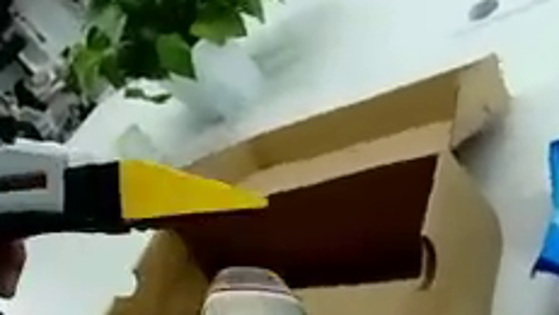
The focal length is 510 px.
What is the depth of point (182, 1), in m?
0.75
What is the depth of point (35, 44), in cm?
608.9
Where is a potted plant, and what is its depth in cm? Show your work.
Position in the image: (168, 27)
Opposite edges: (92, 2), (245, 28)
Size in pixels = √((245 - 92)² + (28 - 2)²) = 155 px
True size ≈ 23.8 cm
Distance = focal length × true size / size in pixels = 510 × 23.8 / 155 = 78.3 cm
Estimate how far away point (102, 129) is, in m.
1.51
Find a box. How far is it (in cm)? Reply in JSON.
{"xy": [378, 226], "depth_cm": 33.5}
